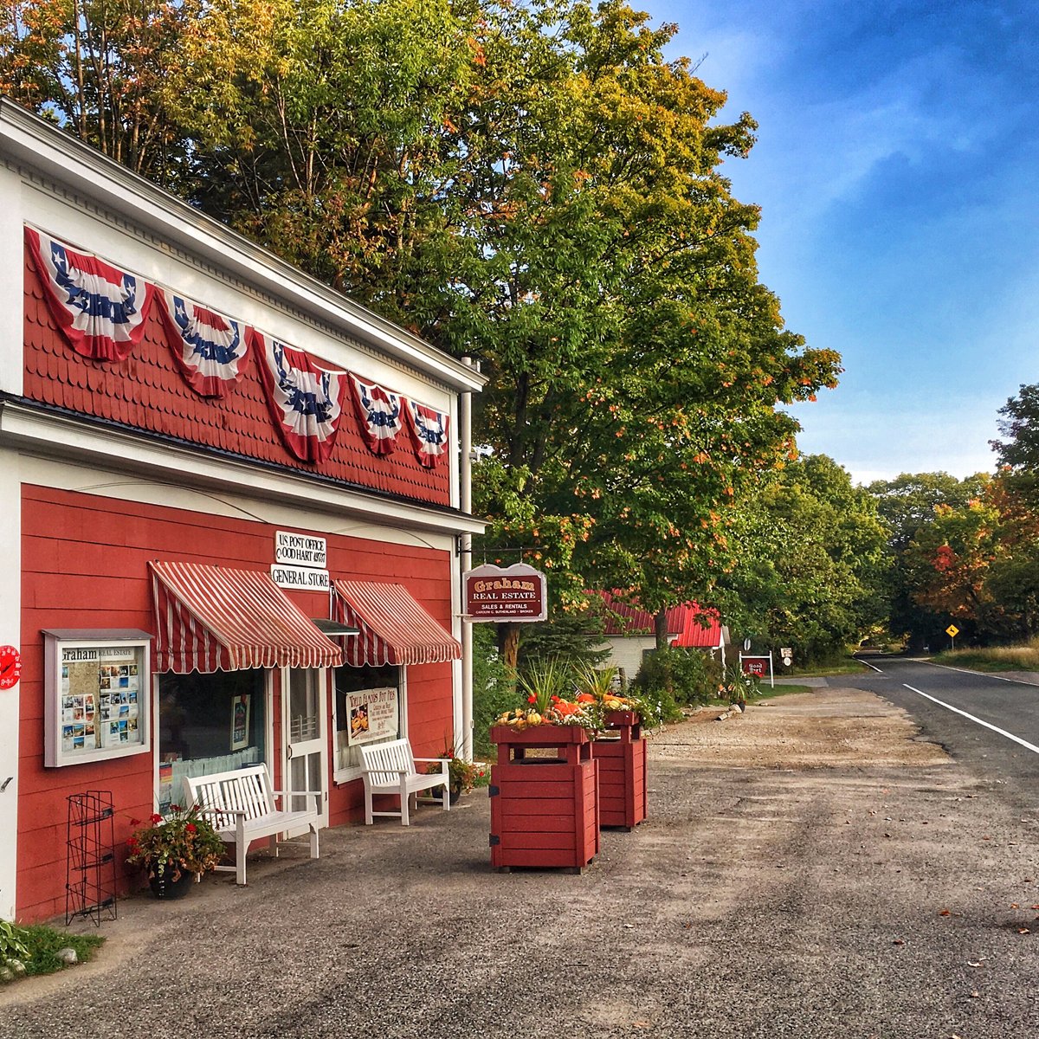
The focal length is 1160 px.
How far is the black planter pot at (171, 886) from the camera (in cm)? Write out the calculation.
Edges: (150, 888), (193, 881)
Actual size ≈ 36.5 cm
Size in pixels = √((193 − 150)² + (888 − 881)²) = 44 px
Depth = focal length × actual size ÷ size in pixels = 1160 × 36.5 ÷ 44 = 962.3 cm
